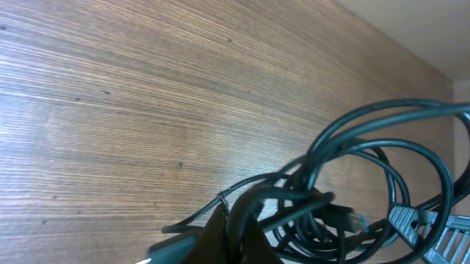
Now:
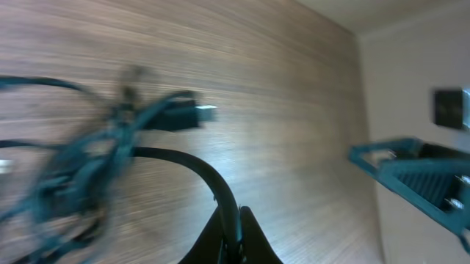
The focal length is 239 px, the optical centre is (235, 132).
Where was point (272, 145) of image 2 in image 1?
[332, 185]
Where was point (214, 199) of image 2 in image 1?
hidden
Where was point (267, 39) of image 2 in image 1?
[346, 69]
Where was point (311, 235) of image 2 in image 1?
out of view
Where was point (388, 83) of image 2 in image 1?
out of view
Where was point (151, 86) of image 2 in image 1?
[217, 95]
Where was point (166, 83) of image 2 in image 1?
[232, 95]
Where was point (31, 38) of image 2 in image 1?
[123, 33]
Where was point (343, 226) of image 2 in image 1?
out of view
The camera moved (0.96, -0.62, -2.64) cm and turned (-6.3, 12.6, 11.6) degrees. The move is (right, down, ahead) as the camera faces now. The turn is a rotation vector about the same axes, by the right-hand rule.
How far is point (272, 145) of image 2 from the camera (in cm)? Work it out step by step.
In image 1: (332, 185)
Lens distortion: small
With the camera's turn undone = (332, 185) rotated by (6.3, -12.6, -11.6) degrees = (280, 142)
Shift in x = 280 − 272 = 8 px, too small to triangulate
Estimated depth ≈ 45.8 cm
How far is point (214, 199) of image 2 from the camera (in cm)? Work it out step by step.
In image 1: hidden, so can't triangulate
Estimated depth ≈ 35.6 cm
